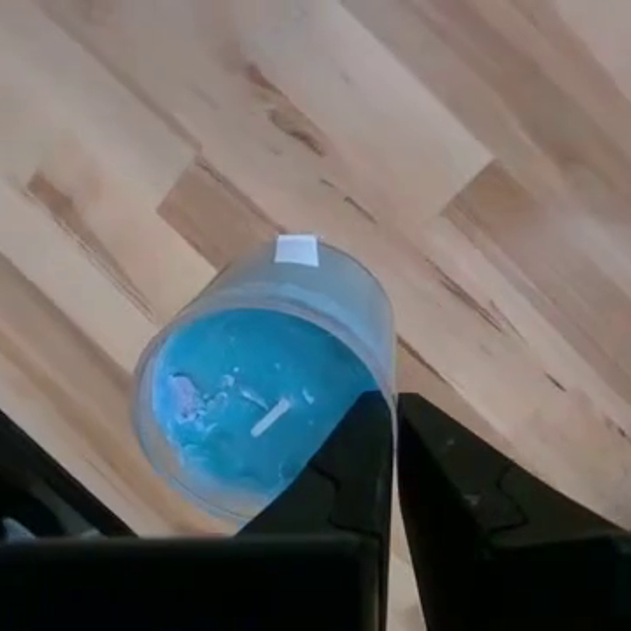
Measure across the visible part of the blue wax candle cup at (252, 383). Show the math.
Real size ≈ 3.8 cm
Endpoints: (179, 465), (307, 323)
Size in the image = √((307 − 179)² + (465 − 323)²) = 191 px
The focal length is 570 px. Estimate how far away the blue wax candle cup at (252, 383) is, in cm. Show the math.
Depth = focal length × real size ÷ size in the image = 570 × 3.8 ÷ 191 = 11.3 cm
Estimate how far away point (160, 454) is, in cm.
11.0
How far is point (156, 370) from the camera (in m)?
0.108
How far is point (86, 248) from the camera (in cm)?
30.7
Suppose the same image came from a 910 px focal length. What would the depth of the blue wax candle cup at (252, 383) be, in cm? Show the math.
Depth = focal length × real size ÷ size in the image = 910 × 3.8 ÷ 191 = 18.1 cm
